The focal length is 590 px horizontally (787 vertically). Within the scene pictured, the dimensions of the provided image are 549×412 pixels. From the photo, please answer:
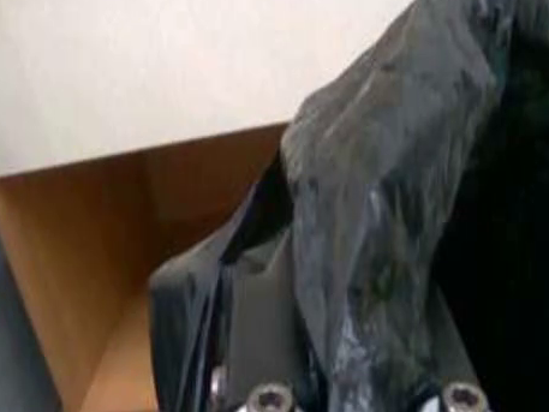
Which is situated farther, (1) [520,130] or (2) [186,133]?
(2) [186,133]

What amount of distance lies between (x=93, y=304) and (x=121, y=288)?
69mm

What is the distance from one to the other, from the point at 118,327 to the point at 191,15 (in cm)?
35.5

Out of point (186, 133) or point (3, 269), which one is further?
point (3, 269)

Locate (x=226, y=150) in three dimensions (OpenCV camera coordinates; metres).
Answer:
(-0.066, -0.056, 0.808)

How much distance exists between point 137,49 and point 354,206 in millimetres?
367

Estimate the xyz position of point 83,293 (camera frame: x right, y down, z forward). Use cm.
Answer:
(-20.6, 7.1, 62.5)

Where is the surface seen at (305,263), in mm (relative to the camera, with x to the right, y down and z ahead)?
(6, 8, 110)

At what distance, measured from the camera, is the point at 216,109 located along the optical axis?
1.482 ft

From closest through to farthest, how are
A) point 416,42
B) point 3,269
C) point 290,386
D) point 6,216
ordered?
1. point 290,386
2. point 416,42
3. point 6,216
4. point 3,269

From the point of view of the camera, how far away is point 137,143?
1.540 feet

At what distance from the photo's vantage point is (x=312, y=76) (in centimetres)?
43.5

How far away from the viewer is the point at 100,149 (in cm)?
47.5

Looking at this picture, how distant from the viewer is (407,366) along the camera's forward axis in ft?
0.313

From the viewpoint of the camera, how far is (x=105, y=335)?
0.658 m

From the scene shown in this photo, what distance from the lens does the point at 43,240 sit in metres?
0.566

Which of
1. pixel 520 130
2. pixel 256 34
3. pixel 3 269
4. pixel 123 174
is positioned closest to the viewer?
pixel 520 130

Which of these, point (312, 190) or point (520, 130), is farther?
point (520, 130)

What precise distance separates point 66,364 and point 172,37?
0.294 meters

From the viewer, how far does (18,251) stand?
1.736 feet

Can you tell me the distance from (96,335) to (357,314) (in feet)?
1.939

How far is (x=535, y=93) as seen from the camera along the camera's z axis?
0.478 feet

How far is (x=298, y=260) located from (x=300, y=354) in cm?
1.4
